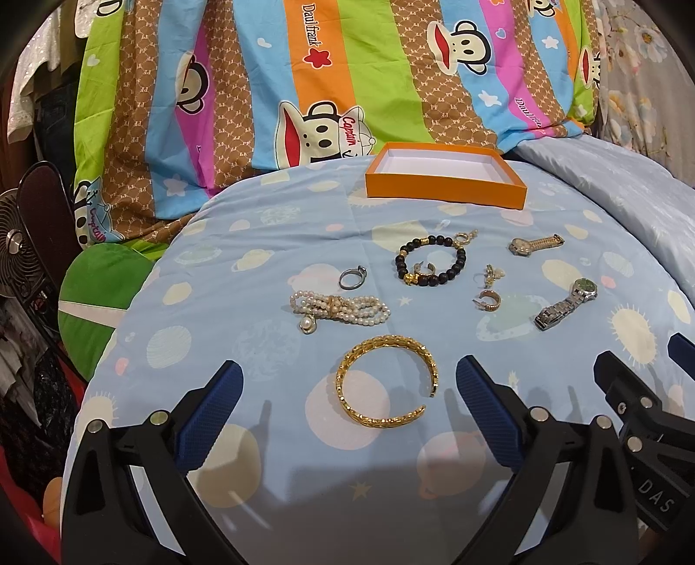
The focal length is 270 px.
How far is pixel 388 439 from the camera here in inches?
4.75

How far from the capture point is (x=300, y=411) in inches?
5.45

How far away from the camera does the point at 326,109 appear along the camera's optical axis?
502 millimetres

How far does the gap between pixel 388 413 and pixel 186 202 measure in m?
0.626

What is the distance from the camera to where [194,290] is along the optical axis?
0.768 ft

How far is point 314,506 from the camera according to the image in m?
0.097

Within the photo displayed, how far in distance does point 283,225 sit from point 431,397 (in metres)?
0.243

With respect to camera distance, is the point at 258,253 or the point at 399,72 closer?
the point at 258,253

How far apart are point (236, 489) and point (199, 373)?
0.288ft

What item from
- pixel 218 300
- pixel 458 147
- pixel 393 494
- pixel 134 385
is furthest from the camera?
pixel 458 147

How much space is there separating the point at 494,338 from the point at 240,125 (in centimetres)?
66.1

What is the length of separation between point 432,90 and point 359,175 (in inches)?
13.94

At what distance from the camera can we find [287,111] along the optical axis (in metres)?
0.475

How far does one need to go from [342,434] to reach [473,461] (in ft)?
0.235

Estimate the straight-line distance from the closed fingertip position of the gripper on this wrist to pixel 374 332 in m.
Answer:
0.048

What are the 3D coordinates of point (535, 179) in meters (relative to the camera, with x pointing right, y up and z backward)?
(0.332, 0.180, -0.360)

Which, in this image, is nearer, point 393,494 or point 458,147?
point 393,494

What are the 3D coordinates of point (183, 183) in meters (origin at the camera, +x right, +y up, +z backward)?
(-0.396, 0.239, -0.531)

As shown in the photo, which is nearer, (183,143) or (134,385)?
(134,385)

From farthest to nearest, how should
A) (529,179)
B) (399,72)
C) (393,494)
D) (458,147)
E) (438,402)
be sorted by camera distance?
(399,72) → (458,147) → (529,179) → (438,402) → (393,494)

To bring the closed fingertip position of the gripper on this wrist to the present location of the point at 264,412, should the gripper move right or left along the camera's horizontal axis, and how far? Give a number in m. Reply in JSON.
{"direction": "left", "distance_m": 0.048}

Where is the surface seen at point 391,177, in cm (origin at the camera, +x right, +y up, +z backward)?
(5.4, 12.8, -30.7)

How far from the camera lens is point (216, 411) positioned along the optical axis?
0.083 meters

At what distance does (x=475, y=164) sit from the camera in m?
0.417

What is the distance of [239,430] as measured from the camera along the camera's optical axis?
130mm

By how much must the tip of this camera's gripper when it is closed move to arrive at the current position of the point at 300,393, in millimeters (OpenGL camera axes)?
(-27, -31, -17)

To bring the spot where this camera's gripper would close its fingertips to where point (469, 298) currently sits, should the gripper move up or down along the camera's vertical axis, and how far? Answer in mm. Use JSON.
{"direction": "up", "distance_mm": 22}
